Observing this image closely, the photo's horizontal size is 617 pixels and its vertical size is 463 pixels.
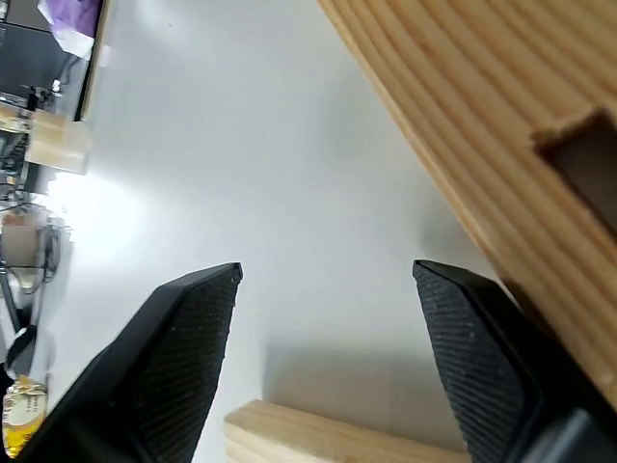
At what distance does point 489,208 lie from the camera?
7.2cm

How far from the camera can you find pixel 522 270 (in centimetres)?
6.8

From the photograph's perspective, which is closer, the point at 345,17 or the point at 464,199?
the point at 464,199

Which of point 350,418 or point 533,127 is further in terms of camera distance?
point 350,418

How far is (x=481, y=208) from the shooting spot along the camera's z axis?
0.073m

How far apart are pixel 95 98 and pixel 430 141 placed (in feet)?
1.748

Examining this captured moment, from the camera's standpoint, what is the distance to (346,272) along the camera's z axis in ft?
0.373

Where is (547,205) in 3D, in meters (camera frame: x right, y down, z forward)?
(0.051, -0.010, 0.065)

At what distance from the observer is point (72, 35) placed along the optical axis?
19.15 inches

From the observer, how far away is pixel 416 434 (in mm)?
92

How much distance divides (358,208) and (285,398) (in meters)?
0.088

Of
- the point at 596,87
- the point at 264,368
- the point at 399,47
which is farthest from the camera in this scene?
the point at 264,368

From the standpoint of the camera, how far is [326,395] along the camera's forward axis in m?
0.115

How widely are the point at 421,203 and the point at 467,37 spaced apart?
0.046m

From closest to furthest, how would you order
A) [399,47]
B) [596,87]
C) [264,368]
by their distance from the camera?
[596,87], [399,47], [264,368]

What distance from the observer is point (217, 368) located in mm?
83

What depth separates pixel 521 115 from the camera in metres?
0.069

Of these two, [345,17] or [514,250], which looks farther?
[345,17]

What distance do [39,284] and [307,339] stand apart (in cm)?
69.7

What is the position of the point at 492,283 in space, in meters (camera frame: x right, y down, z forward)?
(0.042, 0.008, 0.071)

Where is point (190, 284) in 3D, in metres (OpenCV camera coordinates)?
(-0.032, 0.009, 0.073)

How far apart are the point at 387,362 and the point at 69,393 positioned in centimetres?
8.4

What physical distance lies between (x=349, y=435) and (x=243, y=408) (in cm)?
5.6
